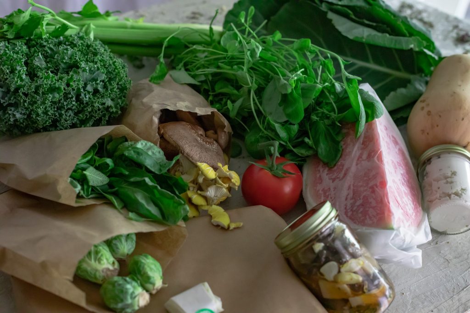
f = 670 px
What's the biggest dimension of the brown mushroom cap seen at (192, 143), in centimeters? It measures roughly 9.4 cm.
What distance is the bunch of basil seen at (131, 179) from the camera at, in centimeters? That's 75.6 cm.
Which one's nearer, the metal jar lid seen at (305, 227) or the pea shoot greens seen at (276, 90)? It looks like the metal jar lid is nearer.
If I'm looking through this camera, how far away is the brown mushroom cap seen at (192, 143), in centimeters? It's about 84.0 cm away.
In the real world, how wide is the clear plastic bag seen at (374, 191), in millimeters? My estimate is 140 mm.
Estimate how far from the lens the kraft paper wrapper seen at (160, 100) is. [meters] It's 0.870 m away.
